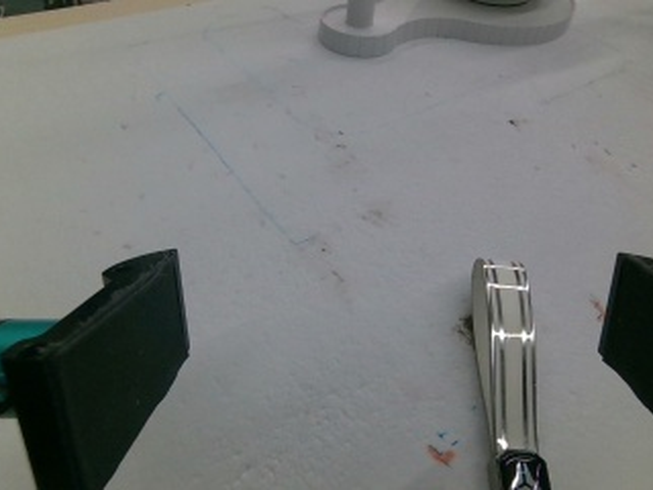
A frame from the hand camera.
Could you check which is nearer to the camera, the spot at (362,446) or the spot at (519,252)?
the spot at (362,446)
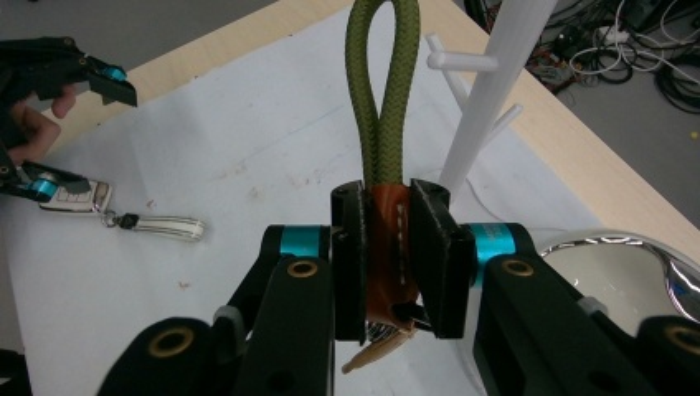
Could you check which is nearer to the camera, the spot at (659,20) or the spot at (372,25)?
the spot at (372,25)
